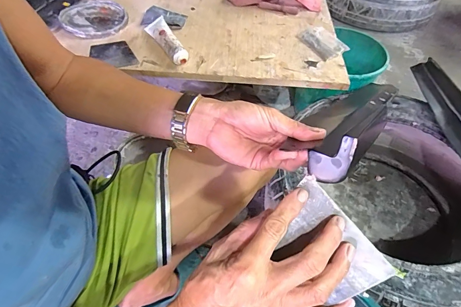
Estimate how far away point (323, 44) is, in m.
0.764
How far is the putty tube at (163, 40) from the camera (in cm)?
71.3
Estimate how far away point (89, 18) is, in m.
0.763
